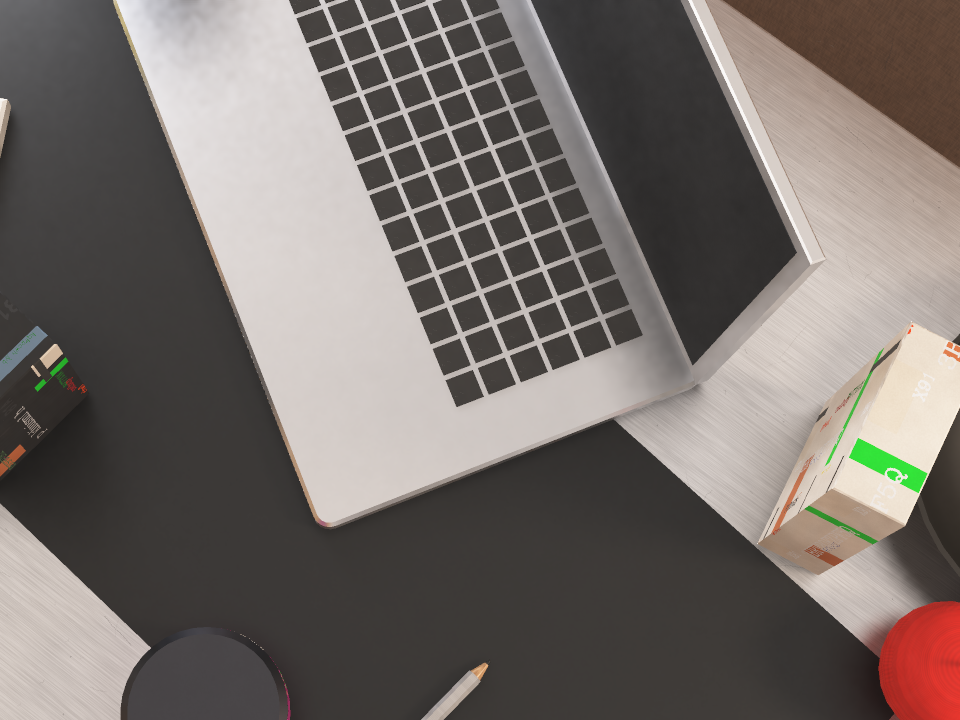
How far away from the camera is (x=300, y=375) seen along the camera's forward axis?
102.0 cm

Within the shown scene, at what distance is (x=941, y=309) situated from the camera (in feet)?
3.482

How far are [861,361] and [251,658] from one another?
37.6 centimetres

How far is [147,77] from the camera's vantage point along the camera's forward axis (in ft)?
3.466

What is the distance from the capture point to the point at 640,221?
1.024 metres

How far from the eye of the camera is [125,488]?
101.2 centimetres

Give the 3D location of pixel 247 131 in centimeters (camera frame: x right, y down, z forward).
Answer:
(-13.1, -12.8, 105.2)

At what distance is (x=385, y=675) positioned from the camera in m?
0.995

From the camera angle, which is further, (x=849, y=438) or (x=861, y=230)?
(x=861, y=230)

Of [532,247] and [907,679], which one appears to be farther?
[532,247]

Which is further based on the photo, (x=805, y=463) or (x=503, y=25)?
(x=503, y=25)

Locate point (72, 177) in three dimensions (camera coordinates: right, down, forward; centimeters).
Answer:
(-22.9, -10.3, 105.2)

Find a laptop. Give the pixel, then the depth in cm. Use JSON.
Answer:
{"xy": [469, 218], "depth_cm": 104.5}

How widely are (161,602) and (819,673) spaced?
355 mm

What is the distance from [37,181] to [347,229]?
177mm

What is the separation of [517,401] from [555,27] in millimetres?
211

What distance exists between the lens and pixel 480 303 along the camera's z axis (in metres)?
1.034

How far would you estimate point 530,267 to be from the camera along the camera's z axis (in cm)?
104.0
